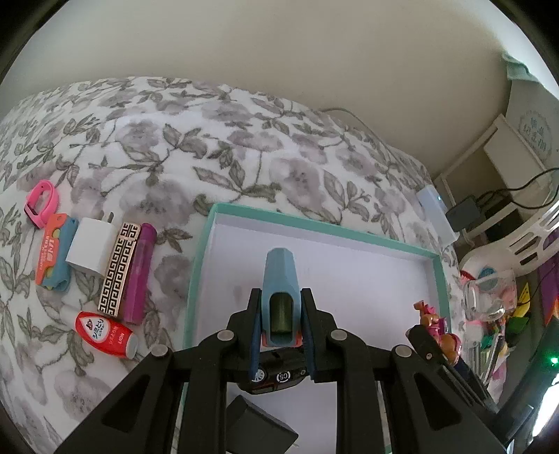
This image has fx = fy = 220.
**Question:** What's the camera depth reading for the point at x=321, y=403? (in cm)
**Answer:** 14.5 cm

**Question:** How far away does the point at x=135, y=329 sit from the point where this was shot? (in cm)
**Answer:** 13.1 cm

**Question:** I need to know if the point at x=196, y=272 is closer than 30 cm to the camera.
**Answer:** yes

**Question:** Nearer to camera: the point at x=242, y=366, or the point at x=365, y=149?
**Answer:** the point at x=242, y=366

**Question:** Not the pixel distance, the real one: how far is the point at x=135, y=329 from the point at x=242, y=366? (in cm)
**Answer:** 12.2 cm

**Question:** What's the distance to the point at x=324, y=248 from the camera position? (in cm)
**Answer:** 21.4 cm

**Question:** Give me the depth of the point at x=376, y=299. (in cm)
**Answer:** 20.8 cm

